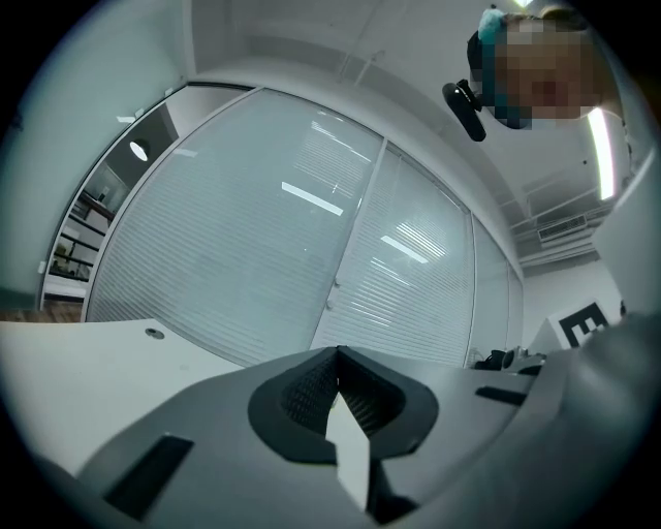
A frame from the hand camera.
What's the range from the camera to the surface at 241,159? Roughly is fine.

57 centimeters.

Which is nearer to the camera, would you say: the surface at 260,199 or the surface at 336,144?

The surface at 260,199.

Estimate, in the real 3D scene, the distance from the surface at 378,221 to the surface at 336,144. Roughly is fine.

53 centimeters.

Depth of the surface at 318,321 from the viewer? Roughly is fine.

56 centimeters.

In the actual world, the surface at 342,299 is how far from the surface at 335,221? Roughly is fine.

33 centimeters.

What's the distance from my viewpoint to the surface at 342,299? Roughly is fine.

60 centimeters.

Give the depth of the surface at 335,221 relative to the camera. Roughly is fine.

66 centimeters.

